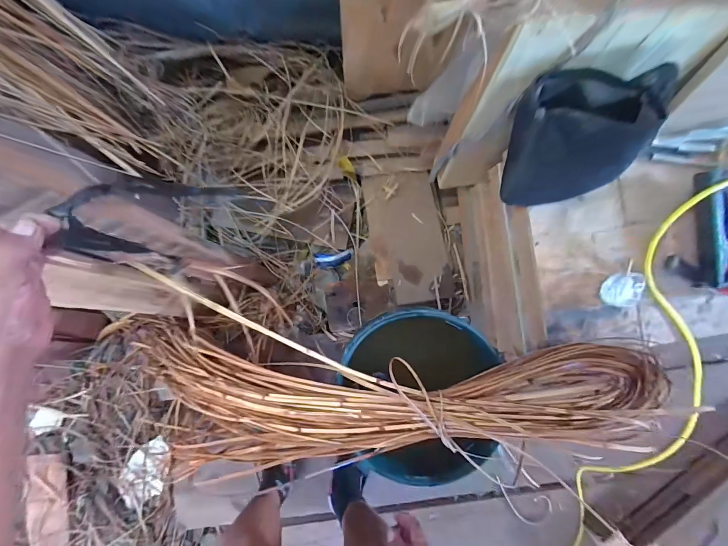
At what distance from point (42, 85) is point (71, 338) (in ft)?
2.71

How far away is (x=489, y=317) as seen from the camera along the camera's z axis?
829 millimetres

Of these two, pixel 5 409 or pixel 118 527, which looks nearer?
pixel 5 409

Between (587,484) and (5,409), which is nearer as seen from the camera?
(5,409)

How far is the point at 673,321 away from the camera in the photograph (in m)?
0.60

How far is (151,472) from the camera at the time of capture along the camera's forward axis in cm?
105.9

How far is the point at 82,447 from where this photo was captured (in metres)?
1.03

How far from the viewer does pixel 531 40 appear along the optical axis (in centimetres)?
41.9

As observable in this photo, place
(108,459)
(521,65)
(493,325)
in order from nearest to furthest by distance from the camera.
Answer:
1. (521,65)
2. (493,325)
3. (108,459)

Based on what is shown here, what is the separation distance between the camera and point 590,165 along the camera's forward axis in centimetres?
49.1

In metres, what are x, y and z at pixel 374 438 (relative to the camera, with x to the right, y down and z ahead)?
(0.018, 0.269, 0.547)

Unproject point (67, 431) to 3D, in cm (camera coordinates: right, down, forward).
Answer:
(-91.3, 48.8, 103.9)

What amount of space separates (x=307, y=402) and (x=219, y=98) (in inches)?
30.59

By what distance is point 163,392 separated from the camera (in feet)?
3.46

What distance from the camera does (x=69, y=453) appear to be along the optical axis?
103.3 centimetres

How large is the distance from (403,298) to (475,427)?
1.392 ft

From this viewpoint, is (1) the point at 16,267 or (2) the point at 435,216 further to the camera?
(2) the point at 435,216

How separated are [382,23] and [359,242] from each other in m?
0.55

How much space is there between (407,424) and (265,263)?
2.210 ft

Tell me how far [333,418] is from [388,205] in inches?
23.67

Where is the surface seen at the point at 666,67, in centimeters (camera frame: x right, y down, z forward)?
(39.7, -27.1, 44.2)

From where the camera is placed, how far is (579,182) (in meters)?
0.52

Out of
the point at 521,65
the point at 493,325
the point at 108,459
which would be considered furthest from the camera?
the point at 108,459
